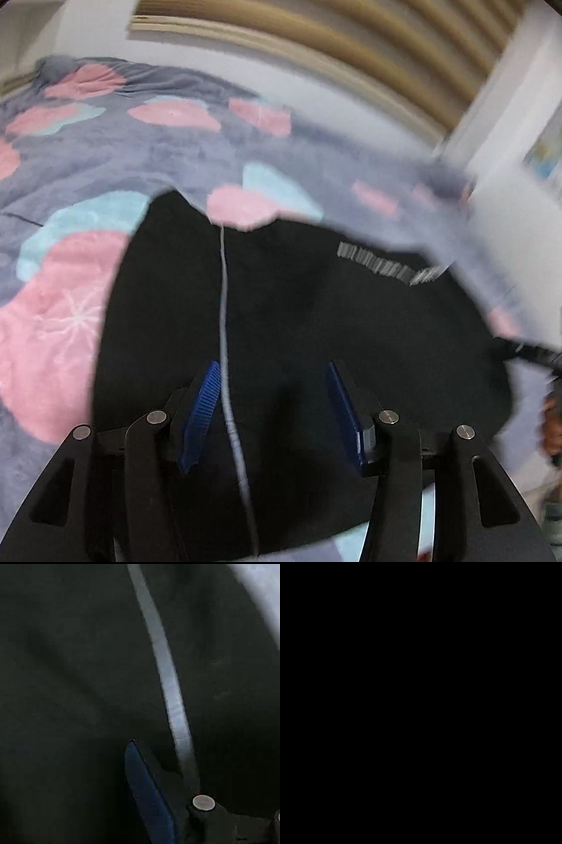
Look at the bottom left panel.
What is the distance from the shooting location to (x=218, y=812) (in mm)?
84

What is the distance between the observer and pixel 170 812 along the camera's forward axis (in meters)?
0.085

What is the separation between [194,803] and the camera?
0.087 m

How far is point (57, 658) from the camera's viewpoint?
171mm

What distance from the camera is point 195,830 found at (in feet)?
0.265

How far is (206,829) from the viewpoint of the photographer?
0.077m
